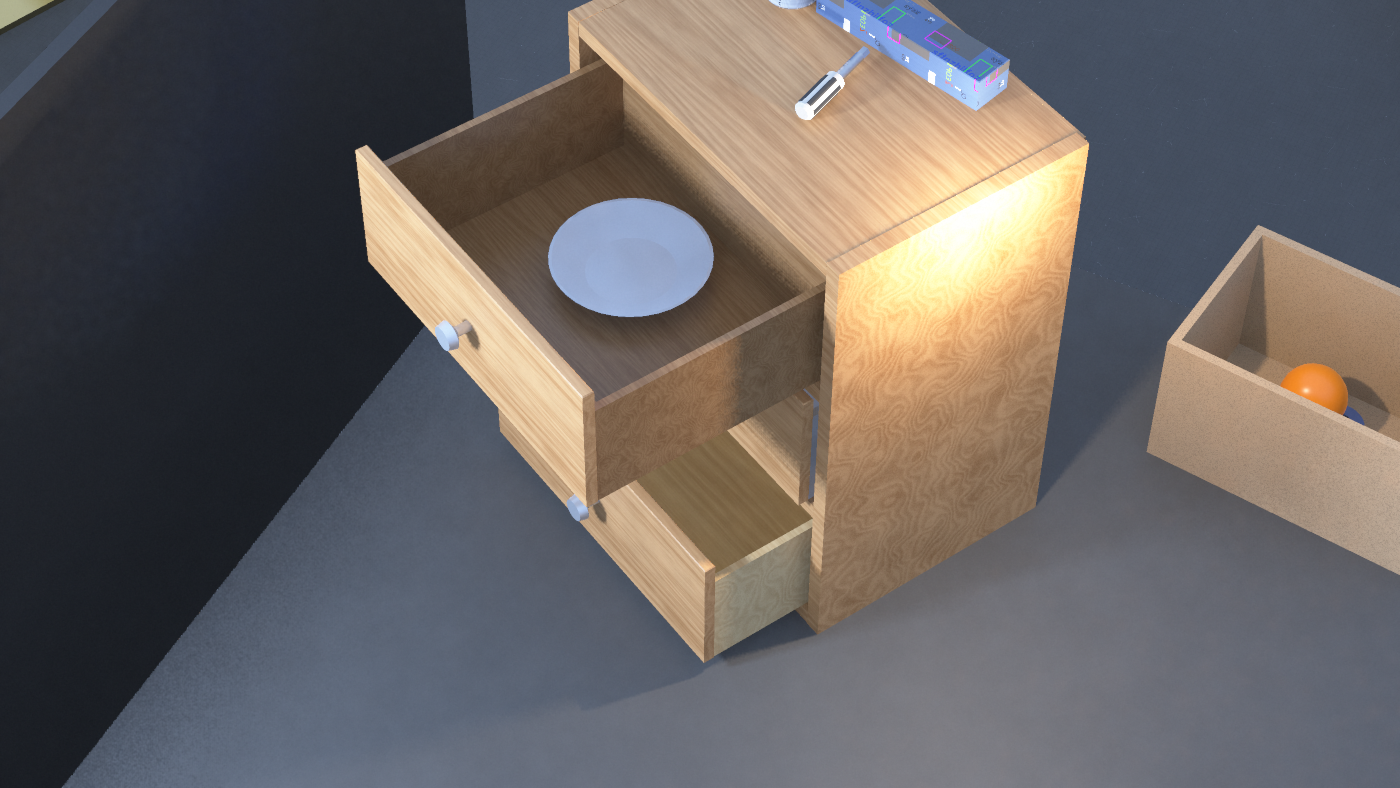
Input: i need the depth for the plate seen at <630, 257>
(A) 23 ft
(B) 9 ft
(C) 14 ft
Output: (B) 9 ft
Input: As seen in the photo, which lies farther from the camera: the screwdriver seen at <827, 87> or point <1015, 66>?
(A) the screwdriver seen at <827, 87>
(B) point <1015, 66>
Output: (B) point <1015, 66>
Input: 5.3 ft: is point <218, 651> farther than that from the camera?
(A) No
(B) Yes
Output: (B) Yes
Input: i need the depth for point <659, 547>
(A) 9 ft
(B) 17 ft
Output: (A) 9 ft
